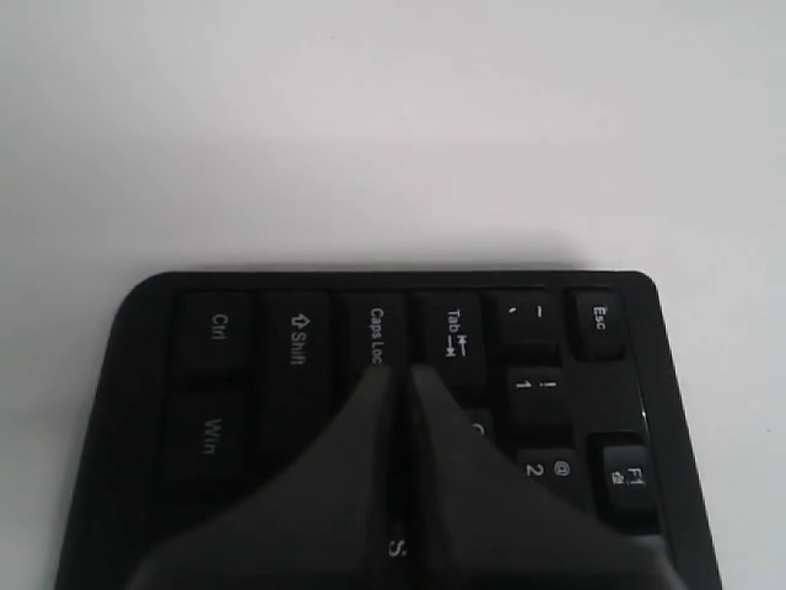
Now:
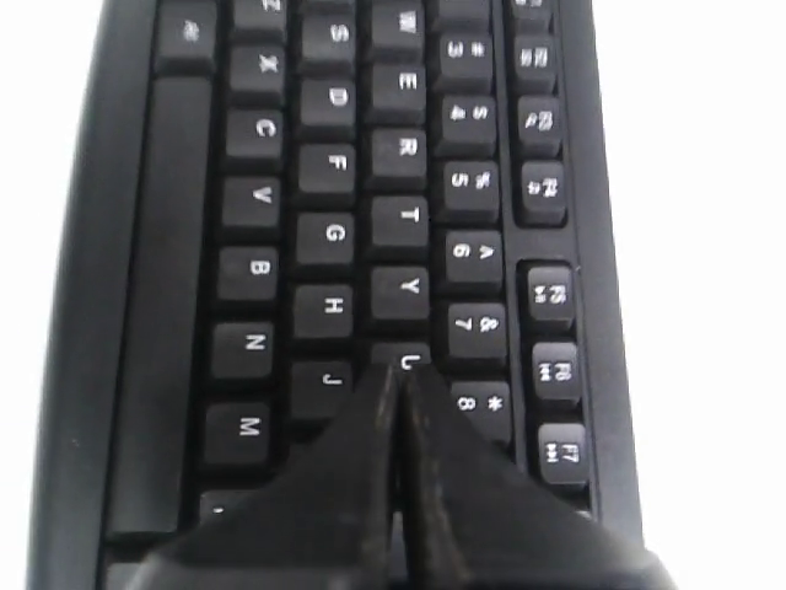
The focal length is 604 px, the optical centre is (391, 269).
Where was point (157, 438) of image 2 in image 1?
out of view
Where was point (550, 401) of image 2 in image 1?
moved
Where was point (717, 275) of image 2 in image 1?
out of view
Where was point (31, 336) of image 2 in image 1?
out of view
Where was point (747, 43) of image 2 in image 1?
out of view
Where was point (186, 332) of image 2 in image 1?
out of view
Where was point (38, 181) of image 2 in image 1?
out of view
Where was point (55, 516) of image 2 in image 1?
out of view
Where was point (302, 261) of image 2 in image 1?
out of view
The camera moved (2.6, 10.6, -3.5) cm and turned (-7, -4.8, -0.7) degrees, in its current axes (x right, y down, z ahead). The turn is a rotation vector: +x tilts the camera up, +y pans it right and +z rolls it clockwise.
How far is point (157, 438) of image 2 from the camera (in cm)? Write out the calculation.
Same point in image 1: out of view, so can't triangulate
Depth: about 13.9 cm
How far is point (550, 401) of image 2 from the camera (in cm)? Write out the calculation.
Same point in image 1: it moved, so can't triangulate
Depth: about 14.4 cm
